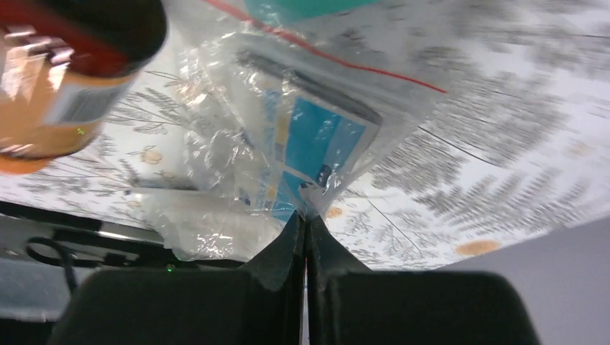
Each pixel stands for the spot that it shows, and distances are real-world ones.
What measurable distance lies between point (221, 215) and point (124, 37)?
0.146m

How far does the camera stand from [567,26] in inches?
4.51

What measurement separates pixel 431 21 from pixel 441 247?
0.250 meters

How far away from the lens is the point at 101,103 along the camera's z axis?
0.312 ft

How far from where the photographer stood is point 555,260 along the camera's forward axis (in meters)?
0.299

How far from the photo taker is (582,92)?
0.464 ft

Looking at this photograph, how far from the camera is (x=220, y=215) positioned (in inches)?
8.36

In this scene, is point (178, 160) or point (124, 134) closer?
point (124, 134)

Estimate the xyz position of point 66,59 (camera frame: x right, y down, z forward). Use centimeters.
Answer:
(-6.0, -2.9, 7.6)

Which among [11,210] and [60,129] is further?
[11,210]

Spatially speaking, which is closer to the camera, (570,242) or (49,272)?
(570,242)

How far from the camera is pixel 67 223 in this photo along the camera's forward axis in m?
0.253

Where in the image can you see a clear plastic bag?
(302, 137)

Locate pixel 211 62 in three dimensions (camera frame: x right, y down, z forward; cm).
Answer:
(-3.9, -4.7, 12.7)

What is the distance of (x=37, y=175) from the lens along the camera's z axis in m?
0.195

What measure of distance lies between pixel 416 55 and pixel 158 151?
0.466 feet

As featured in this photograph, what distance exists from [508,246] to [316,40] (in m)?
0.303

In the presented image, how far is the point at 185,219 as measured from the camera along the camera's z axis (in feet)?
0.699
